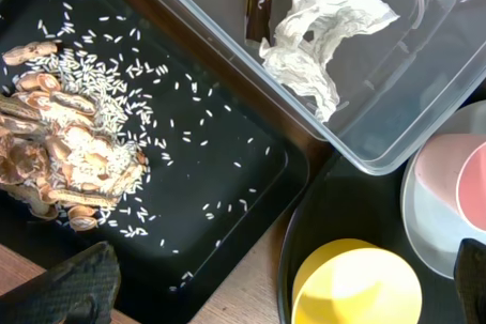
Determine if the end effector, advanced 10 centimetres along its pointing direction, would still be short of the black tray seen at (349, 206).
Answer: Yes
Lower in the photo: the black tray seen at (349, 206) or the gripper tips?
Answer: The gripper tips
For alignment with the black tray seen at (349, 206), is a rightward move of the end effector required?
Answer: Yes
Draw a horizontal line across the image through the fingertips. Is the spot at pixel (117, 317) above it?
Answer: No
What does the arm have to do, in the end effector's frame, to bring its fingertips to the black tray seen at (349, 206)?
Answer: 5.6 centimetres to the right, 13.5 centimetres down, 20.0 centimetres forward
